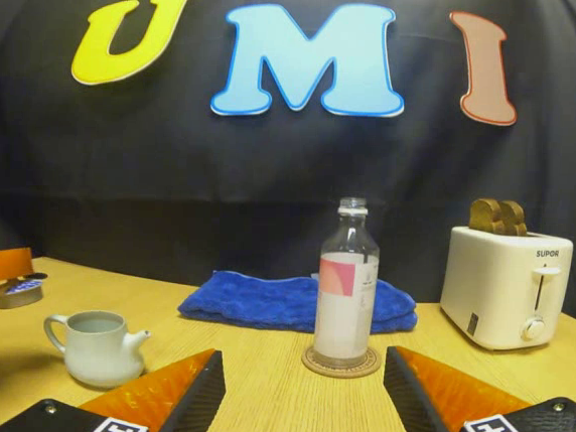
To grasp the bottle, the gripper must open about 5.6 cm.
Measured from the camera, the closer of the coaster at [369, 364] and the blue towel is the coaster.
Measured in 3D, the distance from the coaster at [369, 364] to the bottle at [351, 253] is 15.3 cm.
The depth of the bottle is 29.5 cm.
